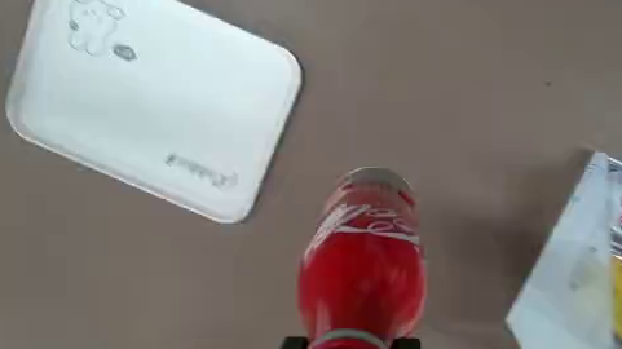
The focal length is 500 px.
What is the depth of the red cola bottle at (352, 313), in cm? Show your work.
Real span ≈ 4.2 cm
Edges: (302, 312), (419, 316)
Apparent span = √((419 − 302)² + (316 − 312)²) = 117 px
Depth = focal length × real span ÷ apparent span = 500 × 4.2 ÷ 117 = 17.9 cm
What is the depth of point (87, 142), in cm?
59.8
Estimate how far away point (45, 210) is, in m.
0.618
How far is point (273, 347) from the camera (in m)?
0.650
